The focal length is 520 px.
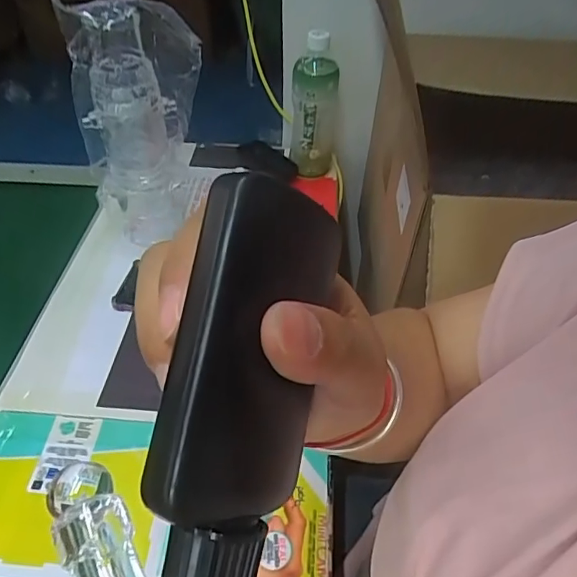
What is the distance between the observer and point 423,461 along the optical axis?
305mm

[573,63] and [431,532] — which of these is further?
[573,63]

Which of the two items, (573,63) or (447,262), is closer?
(447,262)

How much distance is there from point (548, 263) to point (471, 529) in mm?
157

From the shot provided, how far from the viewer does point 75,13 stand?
483mm

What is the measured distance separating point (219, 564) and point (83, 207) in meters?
0.856

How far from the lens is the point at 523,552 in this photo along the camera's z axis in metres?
0.222

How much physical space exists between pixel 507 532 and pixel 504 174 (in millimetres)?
690

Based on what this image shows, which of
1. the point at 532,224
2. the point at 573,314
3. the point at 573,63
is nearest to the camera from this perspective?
the point at 573,314

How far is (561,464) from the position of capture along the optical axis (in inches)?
8.91

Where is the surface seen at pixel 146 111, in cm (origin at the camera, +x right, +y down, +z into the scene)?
(-15.4, -19.1, 56.0)

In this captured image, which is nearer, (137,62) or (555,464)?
(555,464)

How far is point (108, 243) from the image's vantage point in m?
0.674

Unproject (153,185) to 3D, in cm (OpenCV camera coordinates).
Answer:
(-15.9, -12.2, 61.2)

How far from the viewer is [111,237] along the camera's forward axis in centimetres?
67.0

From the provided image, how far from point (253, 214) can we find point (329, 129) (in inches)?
27.01

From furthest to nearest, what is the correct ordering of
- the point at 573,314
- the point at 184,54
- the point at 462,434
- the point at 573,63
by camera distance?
the point at 573,63 > the point at 184,54 > the point at 462,434 > the point at 573,314

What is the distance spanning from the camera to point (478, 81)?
1.853 feet

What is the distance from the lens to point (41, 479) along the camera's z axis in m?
0.462

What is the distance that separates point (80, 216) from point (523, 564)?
0.868m

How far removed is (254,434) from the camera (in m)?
0.147

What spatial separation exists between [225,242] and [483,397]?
21.7 cm

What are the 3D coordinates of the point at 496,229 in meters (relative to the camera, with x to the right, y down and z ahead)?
(0.184, -0.052, 0.458)
